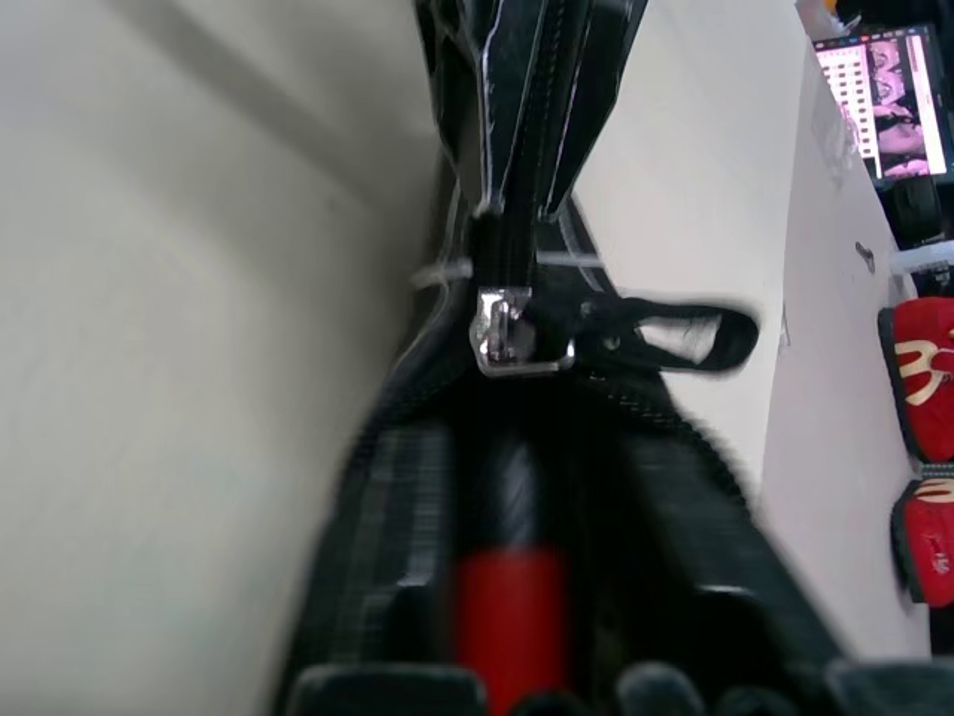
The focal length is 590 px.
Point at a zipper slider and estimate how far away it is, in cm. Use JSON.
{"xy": [501, 334], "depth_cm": 7.4}
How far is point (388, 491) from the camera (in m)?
0.062
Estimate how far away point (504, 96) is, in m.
0.077
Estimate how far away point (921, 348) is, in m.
0.606
